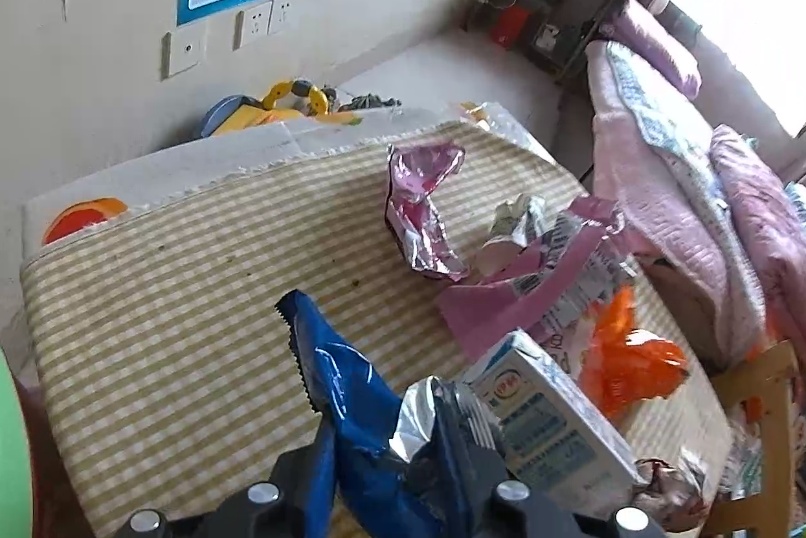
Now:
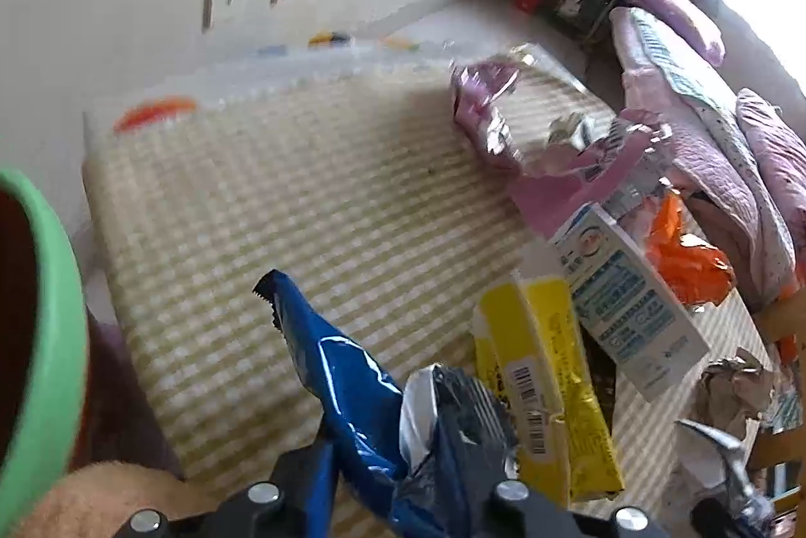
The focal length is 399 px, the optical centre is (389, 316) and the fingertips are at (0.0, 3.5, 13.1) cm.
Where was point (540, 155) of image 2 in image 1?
[479, 250]
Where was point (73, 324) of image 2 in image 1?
[14, 429]
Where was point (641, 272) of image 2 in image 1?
[562, 413]
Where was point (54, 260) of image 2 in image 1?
out of view
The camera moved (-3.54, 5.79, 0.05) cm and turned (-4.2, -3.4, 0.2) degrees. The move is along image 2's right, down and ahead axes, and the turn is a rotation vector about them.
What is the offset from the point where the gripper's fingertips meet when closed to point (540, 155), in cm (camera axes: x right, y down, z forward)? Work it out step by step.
Match in image 1: (479, 250)
Lens distortion: too large to triangulate
Estimated depth ≈ 27.7 cm
Right of the camera ≈ 11.7 cm
Down from the camera ≈ -12.5 cm
From the fingertips = (right, down, depth) - fingertips = (11.7, -12.5, 27.7) - (0.0, 3.5, 13.1) = (11.7, -16.0, 14.6) cm
Between the fingers? no
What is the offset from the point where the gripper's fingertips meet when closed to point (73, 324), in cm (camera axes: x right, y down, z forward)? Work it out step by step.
Match in image 1: (14, 429)
Lens distortion: too large to triangulate
Estimated depth ≈ 13.7 cm
Right of the camera ≈ -14.2 cm
Down from the camera ≈ 0.4 cm
From the fingertips = (right, down, depth) - fingertips = (-14.2, 0.4, 13.7) - (0.0, 3.5, 13.1) = (-14.2, -3.1, 0.6) cm
Between the fingers? no
